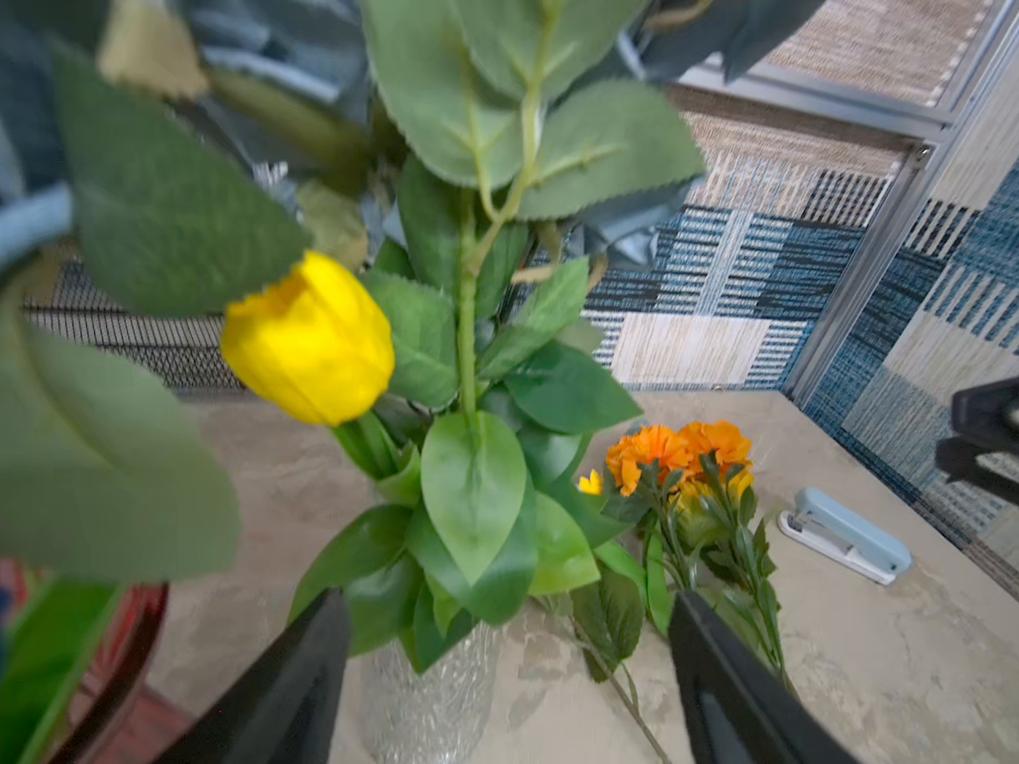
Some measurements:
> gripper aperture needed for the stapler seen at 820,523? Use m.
Around 0.050 m, I'd say.
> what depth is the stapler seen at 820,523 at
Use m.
0.439 m from the camera.
